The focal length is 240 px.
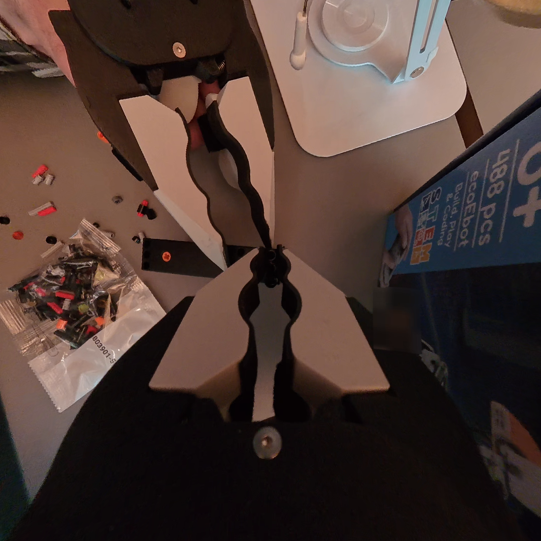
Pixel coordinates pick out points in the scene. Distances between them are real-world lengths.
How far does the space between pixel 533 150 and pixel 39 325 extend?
35.3 cm

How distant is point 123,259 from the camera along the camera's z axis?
22.7cm

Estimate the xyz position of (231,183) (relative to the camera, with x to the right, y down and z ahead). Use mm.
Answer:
(-31, -70, 196)

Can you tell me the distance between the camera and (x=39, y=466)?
0.231 m

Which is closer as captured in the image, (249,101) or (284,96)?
(249,101)

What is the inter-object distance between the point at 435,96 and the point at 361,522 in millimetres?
317

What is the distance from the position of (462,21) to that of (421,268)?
0.891 feet

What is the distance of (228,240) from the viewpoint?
0.237 meters

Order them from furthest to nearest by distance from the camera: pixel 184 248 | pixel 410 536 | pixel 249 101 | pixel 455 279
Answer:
pixel 184 248 → pixel 249 101 → pixel 455 279 → pixel 410 536

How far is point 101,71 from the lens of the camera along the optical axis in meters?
0.108

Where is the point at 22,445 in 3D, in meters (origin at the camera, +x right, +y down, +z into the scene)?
(-0.237, 0.167, 0.232)

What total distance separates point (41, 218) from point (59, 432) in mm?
207

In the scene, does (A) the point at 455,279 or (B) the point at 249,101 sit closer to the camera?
(A) the point at 455,279

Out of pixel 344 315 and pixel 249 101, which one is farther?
pixel 249 101

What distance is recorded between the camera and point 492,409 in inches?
3.33

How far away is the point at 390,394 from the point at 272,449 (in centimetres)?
3.3

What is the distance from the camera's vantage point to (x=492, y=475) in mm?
80

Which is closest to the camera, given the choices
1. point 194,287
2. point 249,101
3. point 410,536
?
point 410,536

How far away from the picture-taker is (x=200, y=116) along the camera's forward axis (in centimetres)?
16.1

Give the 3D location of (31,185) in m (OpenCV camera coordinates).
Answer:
(-0.234, -0.083, 0.240)

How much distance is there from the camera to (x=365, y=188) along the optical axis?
23.7 centimetres

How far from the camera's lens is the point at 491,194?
104 millimetres
